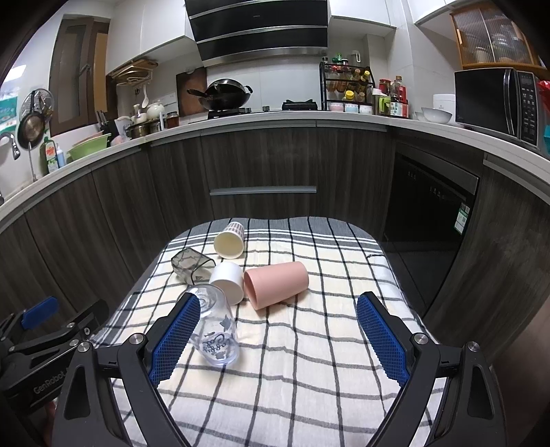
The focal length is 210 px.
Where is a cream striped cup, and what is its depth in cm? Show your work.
Pixel: (230, 240)
Edges: (213, 240), (244, 240)
Size in the image = 244 − 213 = 31 px
Real size ≈ 7.6 cm
Distance = focal length × real size ÷ size in the image = 210 × 7.6 ÷ 31 = 51.5 cm
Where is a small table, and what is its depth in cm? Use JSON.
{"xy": [374, 247], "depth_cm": 52.0}
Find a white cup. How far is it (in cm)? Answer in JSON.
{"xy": [228, 280], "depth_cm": 35.8}
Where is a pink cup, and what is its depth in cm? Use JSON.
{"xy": [277, 283], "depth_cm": 35.8}
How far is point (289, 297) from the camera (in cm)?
38.1
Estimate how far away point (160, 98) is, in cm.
128.6
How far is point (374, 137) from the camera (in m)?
0.897
